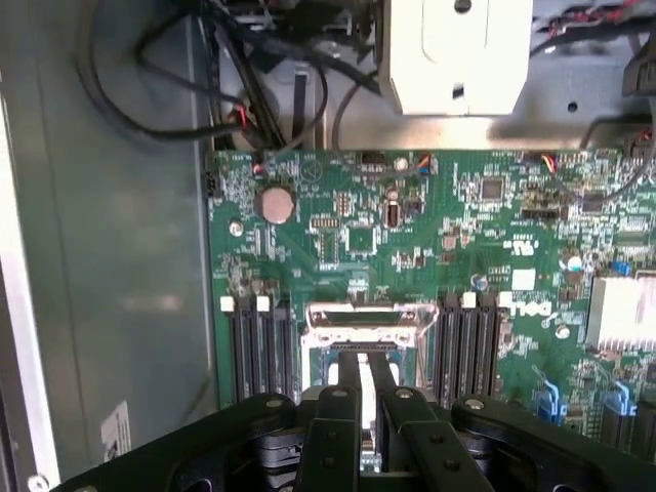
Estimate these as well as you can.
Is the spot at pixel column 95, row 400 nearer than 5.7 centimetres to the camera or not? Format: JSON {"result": false}
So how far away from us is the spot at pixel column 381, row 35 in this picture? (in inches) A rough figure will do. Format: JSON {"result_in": 6}
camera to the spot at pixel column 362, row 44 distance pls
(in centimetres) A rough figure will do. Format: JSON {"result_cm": 19}
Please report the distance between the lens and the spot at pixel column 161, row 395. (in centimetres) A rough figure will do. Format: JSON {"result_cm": 18}
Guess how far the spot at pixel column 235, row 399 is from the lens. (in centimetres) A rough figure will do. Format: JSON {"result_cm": 25}
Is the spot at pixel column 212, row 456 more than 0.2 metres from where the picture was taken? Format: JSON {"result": false}
